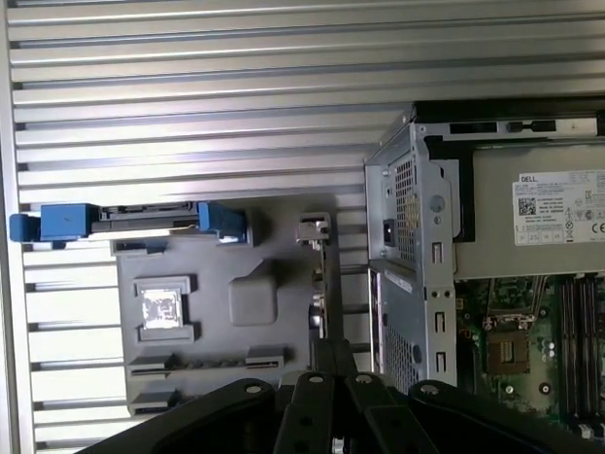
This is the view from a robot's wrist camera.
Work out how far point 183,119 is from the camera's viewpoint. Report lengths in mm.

Somewhere near 379 mm.

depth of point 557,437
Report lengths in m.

It's 0.082 m away.

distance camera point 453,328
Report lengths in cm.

That's 20.7 cm.

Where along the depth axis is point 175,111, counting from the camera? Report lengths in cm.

Close to 37.9 cm.

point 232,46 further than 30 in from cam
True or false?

False

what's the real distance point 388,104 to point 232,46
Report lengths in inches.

6.5 in

